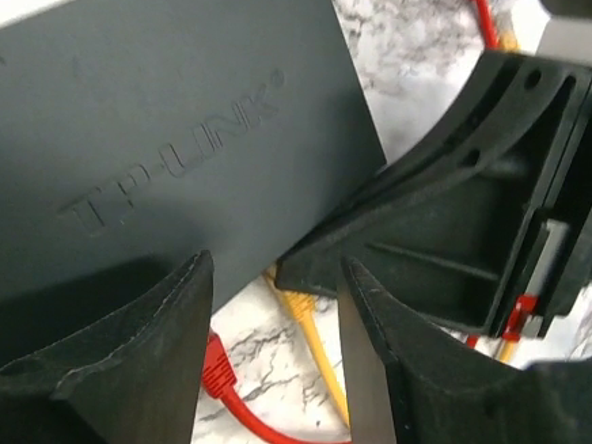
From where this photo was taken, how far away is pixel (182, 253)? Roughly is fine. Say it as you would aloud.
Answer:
sixteen centimetres
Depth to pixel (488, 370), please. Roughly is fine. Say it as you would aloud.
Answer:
seven centimetres
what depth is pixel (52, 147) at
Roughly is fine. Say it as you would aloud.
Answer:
twelve centimetres
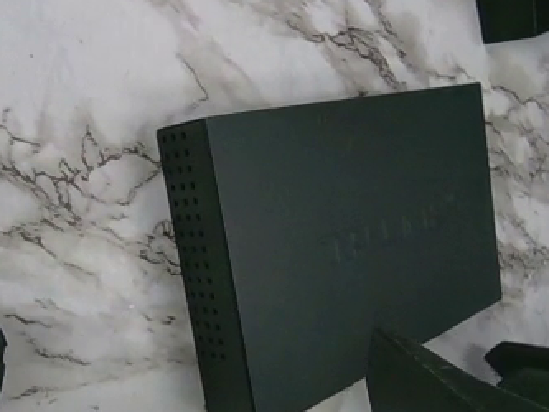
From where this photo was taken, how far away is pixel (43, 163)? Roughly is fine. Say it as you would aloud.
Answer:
eighteen centimetres
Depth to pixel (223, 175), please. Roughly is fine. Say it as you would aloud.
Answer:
nineteen centimetres
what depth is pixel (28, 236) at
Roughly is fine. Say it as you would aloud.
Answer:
seventeen centimetres
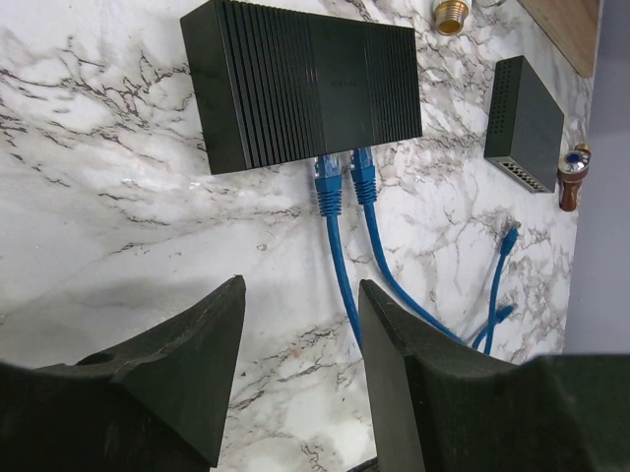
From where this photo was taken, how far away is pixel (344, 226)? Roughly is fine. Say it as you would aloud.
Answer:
twenty-four centimetres
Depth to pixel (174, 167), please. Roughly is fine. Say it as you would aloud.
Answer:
sixteen centimetres
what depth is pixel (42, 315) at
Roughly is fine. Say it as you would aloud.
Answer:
fourteen centimetres
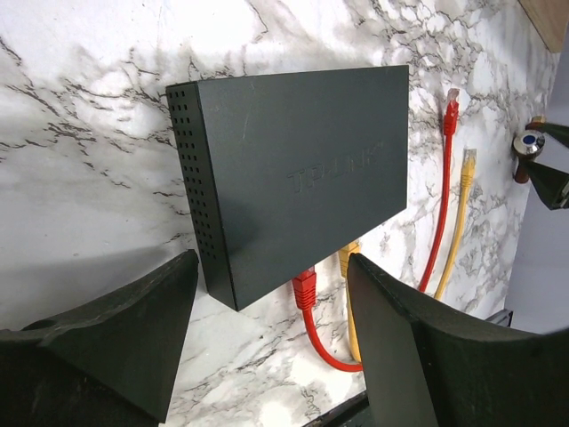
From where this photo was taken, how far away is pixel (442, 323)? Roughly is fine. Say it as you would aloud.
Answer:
seven centimetres
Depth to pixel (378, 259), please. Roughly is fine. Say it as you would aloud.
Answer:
twenty-nine centimetres
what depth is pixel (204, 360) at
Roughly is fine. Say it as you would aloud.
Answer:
eighteen centimetres
